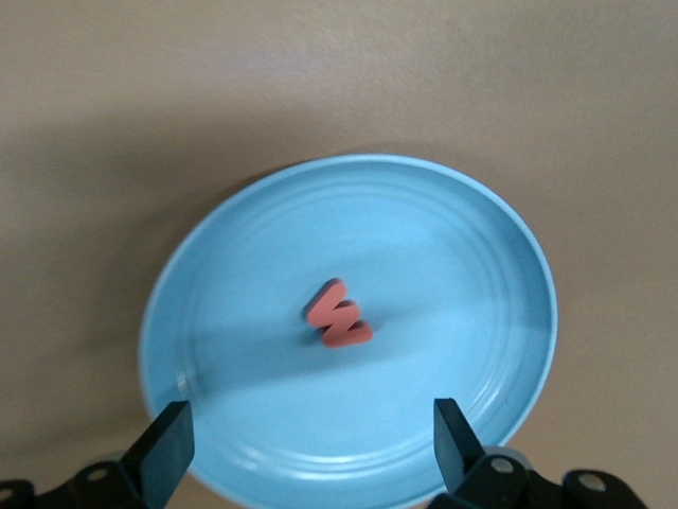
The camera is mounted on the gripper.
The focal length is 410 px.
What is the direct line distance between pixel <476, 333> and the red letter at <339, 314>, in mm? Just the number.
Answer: 78
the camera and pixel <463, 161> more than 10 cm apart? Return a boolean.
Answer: true
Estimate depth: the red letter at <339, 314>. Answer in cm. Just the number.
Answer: 19.8
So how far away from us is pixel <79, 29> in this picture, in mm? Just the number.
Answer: 154
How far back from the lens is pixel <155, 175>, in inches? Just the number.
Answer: 6.9
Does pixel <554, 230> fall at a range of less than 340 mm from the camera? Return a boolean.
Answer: true
